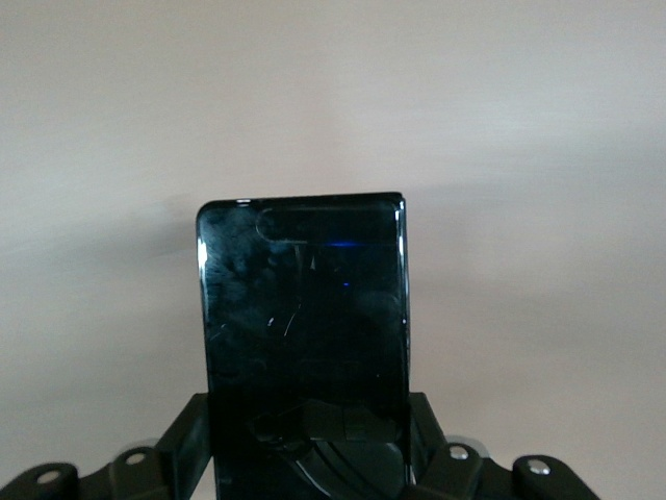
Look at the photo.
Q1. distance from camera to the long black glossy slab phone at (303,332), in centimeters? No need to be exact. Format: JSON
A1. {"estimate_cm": 13}

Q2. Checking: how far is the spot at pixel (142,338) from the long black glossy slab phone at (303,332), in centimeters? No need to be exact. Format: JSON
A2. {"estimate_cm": 14}

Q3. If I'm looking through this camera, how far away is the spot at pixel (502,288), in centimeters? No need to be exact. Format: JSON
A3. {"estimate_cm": 22}

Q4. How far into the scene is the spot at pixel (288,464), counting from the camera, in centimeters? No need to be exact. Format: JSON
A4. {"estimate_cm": 14}

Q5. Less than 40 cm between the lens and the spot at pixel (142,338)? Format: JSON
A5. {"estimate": true}

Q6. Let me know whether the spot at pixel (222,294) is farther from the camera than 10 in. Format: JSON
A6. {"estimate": false}

